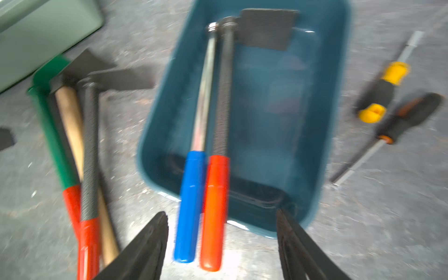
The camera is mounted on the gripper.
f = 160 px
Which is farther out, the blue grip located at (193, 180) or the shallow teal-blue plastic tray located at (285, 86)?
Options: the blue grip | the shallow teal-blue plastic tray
the shallow teal-blue plastic tray
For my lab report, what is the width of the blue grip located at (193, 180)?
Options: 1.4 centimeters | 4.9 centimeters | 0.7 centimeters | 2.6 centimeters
2.6 centimeters
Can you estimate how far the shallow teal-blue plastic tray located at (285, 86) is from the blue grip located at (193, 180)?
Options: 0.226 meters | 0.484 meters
0.226 meters
